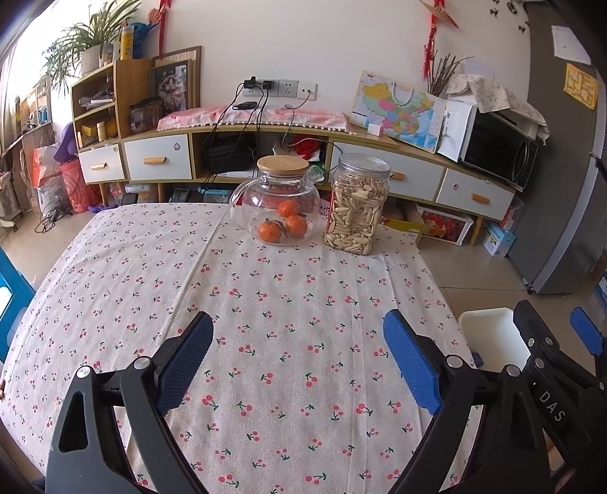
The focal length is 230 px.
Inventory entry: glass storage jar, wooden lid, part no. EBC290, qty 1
Input: Need the farther of point (482, 318) and point (402, 213) from the camera.
Output: point (402, 213)
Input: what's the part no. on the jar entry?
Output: The part number is EBC290.
Input: At what distance from the camera does the desk at (264, 304) appear, in inches?
Output: 11.7
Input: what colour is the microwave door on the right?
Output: The microwave door is black.
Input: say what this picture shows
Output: A room with a cloth-covered table holding two glass jars, a long cabinet along the wall behind it, and dark gripper fingers with blue pads in the foreground.
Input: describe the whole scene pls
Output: Black robot grippers with blue pads reach over a table covered in a white cloth with a small red cherry pattern, where a jar of orange fruit and a jar of peanuts stand. Behind it, a low wooden unit with white drawers runs along the wall, holding a plant, a picture frame, a colourful map and a microwave. A grey fridge stands on the right.
Input: how far is point (402, 213) from the desk at (264, 304) in real life
I need it in inches.
Output: 38.8
